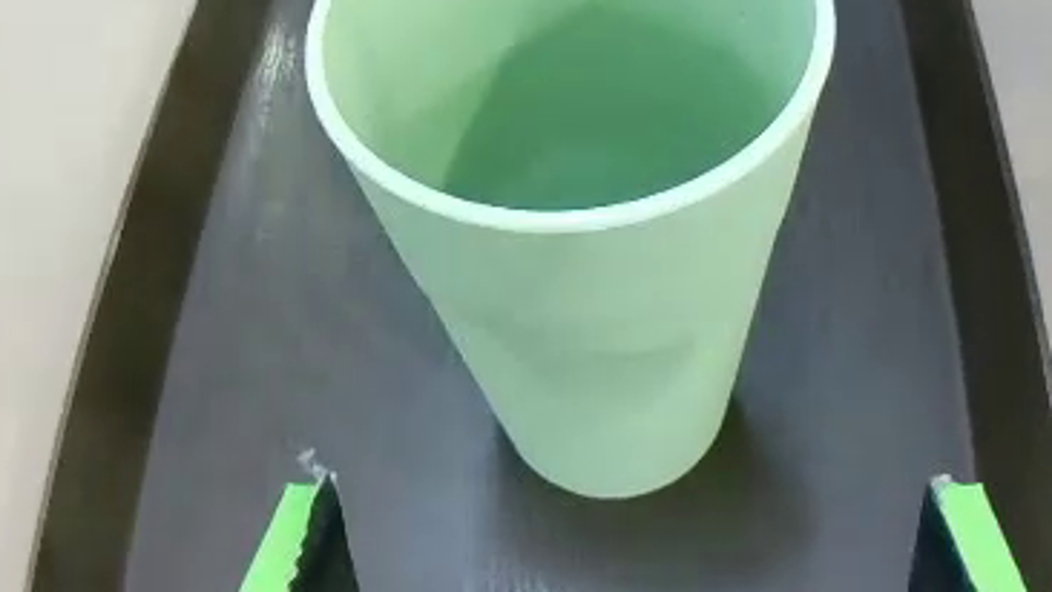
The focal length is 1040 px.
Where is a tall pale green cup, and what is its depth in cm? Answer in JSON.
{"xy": [570, 47], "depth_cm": 22.7}
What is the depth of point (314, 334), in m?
0.318
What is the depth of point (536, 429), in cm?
23.9
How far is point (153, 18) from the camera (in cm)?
41.2
